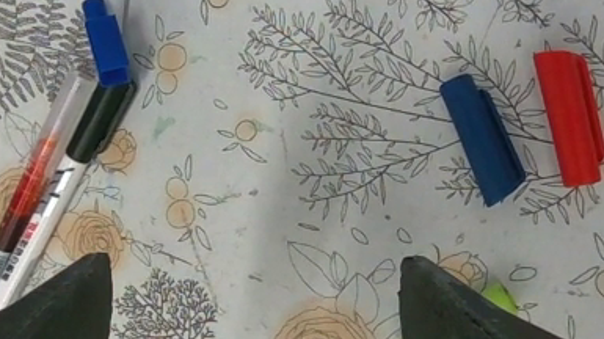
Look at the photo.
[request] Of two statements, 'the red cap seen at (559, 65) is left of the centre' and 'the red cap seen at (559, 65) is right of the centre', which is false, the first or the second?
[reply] the first
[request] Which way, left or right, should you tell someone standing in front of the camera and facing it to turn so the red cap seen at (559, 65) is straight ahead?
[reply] left
